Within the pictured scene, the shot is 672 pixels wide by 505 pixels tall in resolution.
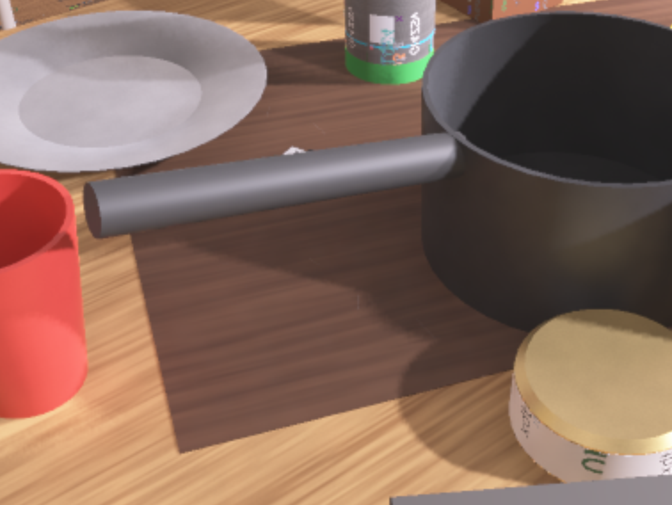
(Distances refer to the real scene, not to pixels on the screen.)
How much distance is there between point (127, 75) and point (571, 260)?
1.199 ft

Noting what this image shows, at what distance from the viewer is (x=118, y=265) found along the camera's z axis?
533mm

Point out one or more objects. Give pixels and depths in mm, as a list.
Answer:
- pot (512,216): 444 mm
- cup (6,310): 402 mm
- can (608,397): 404 mm

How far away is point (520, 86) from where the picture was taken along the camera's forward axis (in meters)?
0.57

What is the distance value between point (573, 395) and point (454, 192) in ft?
0.38

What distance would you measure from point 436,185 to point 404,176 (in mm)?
52

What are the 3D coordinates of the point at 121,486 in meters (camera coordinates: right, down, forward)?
(-0.090, 0.099, 0.421)

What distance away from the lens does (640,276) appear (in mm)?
450

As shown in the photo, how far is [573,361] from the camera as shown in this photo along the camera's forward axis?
420 mm

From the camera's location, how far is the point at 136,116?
25.22 inches

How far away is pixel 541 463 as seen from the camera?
414mm

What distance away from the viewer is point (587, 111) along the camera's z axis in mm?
578

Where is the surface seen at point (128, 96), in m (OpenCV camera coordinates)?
(-0.136, -0.103, 0.660)

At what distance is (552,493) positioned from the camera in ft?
1.05
